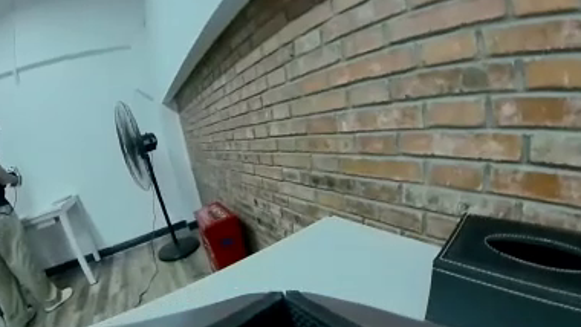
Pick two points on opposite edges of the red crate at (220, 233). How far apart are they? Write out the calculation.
Physical span ≈ 27.4 cm
Edge pixels: (201, 242), (241, 225)
Span in pixels = √((241 - 201)² + (242 - 225)²) = 43 px
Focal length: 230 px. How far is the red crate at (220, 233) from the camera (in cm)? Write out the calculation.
Distance from the camera = focal length · physical span / span in pixels = 230 · 27.4 / 43 = 146.6 cm
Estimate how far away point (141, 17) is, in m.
2.211
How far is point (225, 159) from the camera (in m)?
1.538
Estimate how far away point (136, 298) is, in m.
1.543
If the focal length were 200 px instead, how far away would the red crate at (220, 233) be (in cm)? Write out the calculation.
Distance from the camera = focal length · physical span / span in pixels = 200 · 27.4 / 43 = 127.4 cm
